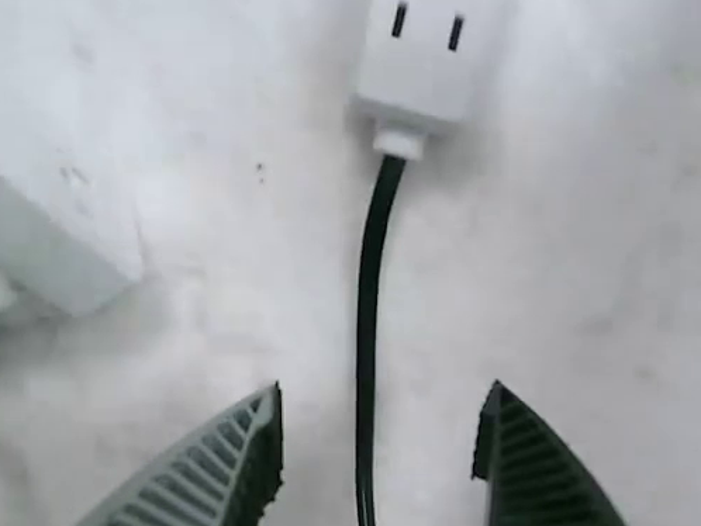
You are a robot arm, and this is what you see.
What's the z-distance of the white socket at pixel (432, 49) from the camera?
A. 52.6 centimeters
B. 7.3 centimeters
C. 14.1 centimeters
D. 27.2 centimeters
C
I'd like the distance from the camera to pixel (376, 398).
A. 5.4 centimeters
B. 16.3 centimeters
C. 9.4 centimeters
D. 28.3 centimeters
B
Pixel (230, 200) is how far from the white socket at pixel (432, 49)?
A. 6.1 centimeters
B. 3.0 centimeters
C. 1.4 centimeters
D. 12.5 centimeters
A
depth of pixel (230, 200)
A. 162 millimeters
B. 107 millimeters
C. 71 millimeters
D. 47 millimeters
A
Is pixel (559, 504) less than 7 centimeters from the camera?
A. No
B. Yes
A
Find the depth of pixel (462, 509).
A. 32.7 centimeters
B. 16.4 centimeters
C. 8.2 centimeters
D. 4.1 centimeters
B
